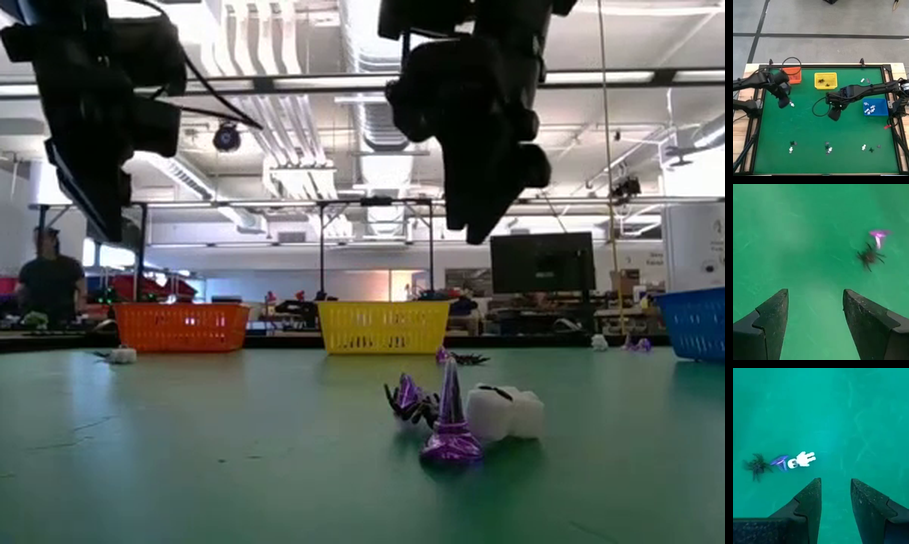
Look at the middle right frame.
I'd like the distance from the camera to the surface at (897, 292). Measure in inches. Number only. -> 8.1
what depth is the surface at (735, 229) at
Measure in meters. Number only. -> 0.197
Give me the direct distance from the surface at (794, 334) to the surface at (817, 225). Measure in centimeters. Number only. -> 14.8
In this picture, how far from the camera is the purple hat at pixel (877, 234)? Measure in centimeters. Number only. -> 19.6
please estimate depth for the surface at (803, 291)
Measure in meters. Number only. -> 0.208
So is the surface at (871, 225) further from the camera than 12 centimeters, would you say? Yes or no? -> yes
